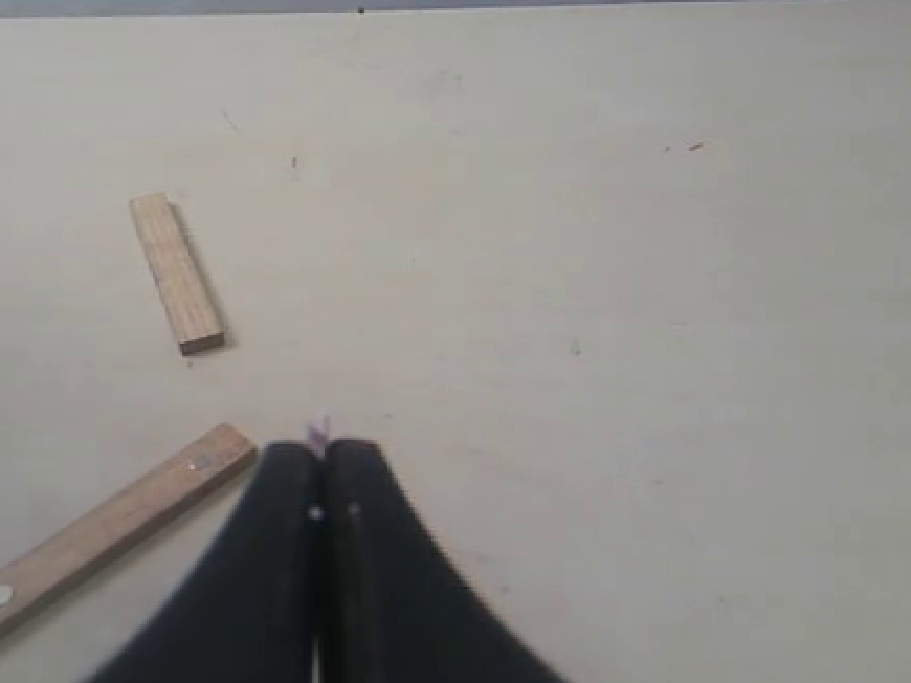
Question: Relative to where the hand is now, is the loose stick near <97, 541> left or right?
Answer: Left.

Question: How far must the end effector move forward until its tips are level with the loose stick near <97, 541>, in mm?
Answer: 176 millimetres.

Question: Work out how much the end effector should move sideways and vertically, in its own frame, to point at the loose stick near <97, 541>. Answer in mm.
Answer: Left by 71 millimetres, down by 131 millimetres.

